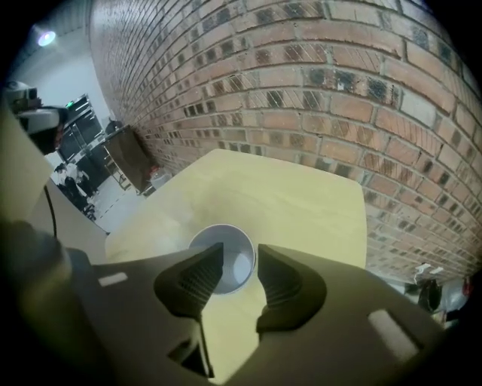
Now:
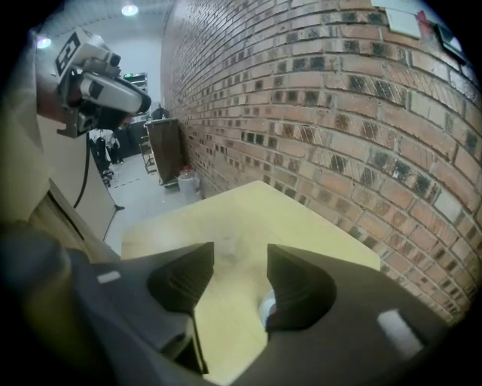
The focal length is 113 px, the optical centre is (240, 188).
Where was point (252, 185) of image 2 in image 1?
[208, 155]
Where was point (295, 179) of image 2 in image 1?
[244, 133]
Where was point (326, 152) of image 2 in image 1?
[259, 92]
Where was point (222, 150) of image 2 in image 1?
[176, 135]
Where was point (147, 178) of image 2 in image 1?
[125, 194]
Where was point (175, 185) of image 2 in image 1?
[152, 189]
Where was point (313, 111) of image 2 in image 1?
[233, 60]
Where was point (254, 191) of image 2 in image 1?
[210, 158]
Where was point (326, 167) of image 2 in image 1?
[265, 108]
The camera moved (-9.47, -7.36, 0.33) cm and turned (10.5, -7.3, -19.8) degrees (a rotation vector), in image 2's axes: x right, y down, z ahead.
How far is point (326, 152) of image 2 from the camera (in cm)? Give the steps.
In image 1: (259, 92)
Lens distortion: too large to triangulate
Depth by eye ≈ 29.9 cm
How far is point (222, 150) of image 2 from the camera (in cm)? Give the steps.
In image 1: (176, 135)
Lens distortion: too large to triangulate
Depth by eye ≈ 78.2 cm
